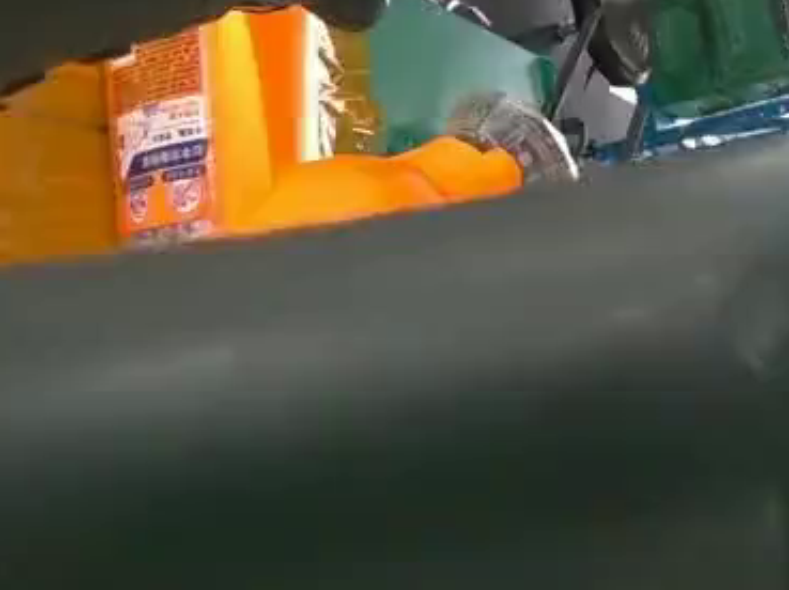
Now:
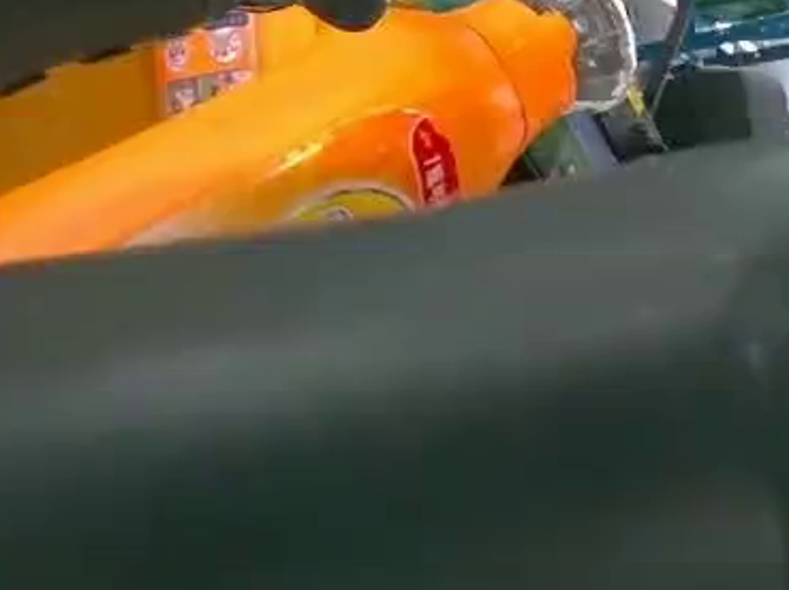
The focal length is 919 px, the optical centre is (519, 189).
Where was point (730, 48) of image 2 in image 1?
[691, 143]
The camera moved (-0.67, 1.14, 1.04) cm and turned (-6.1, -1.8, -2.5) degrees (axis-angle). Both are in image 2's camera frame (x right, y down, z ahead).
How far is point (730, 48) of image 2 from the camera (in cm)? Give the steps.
Same point in image 1: (691, 143)
Lens distortion: small
With the camera's turn undone = (691, 143) rotated by (6.1, 1.8, 2.5) degrees = (727, 52)
Parallax in y = 52 - 48 = 4 px, too small to triangulate
Depth by eye ≈ 243.4 cm
